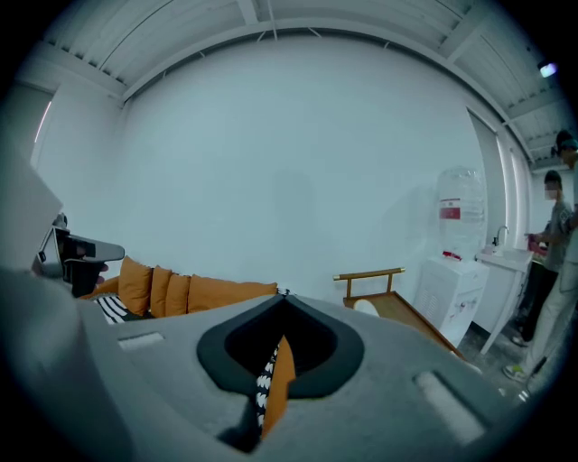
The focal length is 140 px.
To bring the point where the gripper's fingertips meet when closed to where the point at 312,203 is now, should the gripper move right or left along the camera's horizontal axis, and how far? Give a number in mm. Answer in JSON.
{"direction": "right", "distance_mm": 136}

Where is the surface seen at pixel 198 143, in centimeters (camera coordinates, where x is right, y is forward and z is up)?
(-57.9, 71.9, 55.3)

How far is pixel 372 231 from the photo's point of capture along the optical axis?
66.9 centimetres

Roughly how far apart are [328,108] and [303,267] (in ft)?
3.06

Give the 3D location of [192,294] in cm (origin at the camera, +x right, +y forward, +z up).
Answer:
(-52.4, 63.2, -36.9)

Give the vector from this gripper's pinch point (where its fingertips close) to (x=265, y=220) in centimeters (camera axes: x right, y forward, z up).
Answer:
(-10.5, 61.5, 9.5)

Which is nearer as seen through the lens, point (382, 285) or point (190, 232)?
point (382, 285)

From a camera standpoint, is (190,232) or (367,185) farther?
(190,232)

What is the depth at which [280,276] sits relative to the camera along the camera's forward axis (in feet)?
2.42

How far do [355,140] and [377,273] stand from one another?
28.50 inches

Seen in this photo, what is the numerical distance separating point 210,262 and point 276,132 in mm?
856

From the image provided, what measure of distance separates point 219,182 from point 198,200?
0.581 feet

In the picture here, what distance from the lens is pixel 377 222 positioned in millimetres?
663

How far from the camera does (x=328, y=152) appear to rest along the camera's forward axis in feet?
2.17

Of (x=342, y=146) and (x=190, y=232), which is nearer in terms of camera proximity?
(x=342, y=146)

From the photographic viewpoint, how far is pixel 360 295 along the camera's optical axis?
627 millimetres

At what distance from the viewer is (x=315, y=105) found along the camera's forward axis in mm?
640

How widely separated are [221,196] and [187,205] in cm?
26.2

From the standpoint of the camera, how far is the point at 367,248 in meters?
0.68

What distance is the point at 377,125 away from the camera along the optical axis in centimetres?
61.2

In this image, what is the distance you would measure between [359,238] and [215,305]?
32.19 inches

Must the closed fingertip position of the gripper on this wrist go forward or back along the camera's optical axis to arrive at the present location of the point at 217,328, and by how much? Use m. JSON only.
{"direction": "back", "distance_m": 0.051}

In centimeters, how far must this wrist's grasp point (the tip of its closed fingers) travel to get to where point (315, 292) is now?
71.6

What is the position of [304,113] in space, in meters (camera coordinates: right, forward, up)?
(0.103, 0.652, 0.667)

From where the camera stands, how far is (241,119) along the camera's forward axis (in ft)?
2.25
